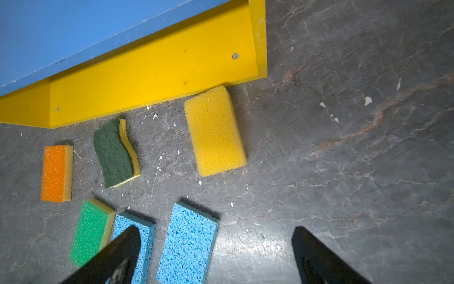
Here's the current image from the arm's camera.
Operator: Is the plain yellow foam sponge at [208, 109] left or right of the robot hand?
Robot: left
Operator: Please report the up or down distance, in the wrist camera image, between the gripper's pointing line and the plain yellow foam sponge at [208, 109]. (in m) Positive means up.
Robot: 0.02
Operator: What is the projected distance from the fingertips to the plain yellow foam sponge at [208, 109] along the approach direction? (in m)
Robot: 0.17
